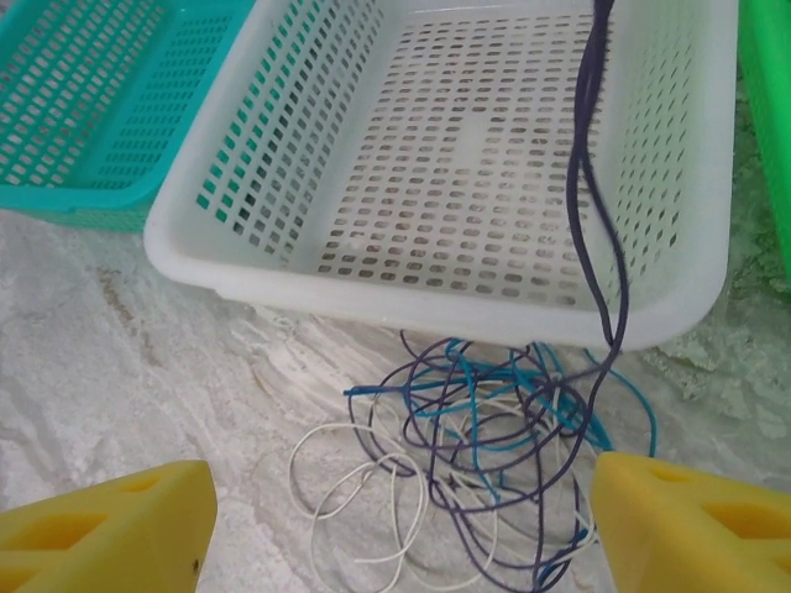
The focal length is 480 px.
(1) Suppose the green basket at (x=764, y=37) gets nudged to the right in the picture; would it end up more centred?
Solution: No.
(2) After a horizontal flip (left swapped with right), which half of the image would the part of the green basket at (x=764, y=37) be in, left or right?
Solution: Left.
